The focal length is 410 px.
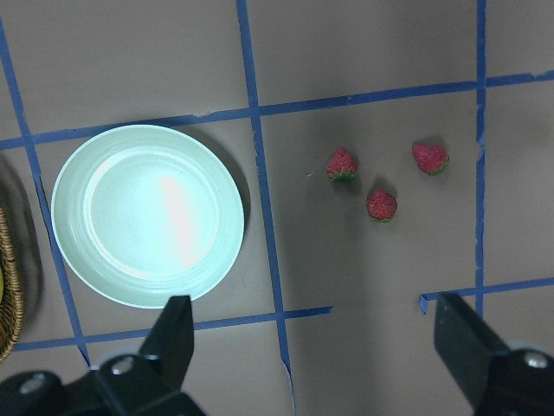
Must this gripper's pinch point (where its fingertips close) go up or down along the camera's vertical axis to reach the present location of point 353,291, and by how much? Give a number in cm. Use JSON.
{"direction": "down", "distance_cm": 6.2}

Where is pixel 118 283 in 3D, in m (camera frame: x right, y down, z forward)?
(-0.184, 0.086, 0.449)

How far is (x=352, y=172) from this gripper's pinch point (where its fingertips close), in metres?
0.27

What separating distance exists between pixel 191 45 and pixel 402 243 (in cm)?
31.1

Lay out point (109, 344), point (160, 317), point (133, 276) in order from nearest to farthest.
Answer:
point (160, 317)
point (133, 276)
point (109, 344)

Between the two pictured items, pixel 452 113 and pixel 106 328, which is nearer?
pixel 452 113

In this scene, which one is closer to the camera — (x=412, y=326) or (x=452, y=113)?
(x=452, y=113)

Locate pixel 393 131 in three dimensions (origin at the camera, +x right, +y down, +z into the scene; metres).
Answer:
(0.117, -0.080, 0.432)

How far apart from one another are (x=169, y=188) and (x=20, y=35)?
0.672ft

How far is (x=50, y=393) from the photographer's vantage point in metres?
0.09

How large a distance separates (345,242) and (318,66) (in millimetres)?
193

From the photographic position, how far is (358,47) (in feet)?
1.34

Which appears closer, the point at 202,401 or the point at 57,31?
the point at 57,31

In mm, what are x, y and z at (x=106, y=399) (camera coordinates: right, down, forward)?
(-39, 42, 88)

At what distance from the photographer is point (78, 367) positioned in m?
0.49

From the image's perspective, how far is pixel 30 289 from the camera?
461 millimetres

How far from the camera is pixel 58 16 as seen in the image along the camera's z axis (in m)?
0.39

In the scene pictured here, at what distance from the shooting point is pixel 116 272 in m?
0.45

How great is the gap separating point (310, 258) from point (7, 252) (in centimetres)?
31.7

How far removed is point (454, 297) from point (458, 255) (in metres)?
0.36

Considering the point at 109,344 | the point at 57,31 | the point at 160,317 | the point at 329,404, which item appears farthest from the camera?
the point at 329,404

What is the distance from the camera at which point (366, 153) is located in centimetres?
43.7

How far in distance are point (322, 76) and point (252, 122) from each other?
0.282 ft

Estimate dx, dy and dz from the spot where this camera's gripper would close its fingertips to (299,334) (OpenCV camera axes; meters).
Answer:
(0.007, 0.116, 0.329)

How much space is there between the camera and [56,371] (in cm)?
48.8

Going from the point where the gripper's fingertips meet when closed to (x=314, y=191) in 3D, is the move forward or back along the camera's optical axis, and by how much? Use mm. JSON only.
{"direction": "forward", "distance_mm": 286}

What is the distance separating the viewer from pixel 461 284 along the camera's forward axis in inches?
18.87
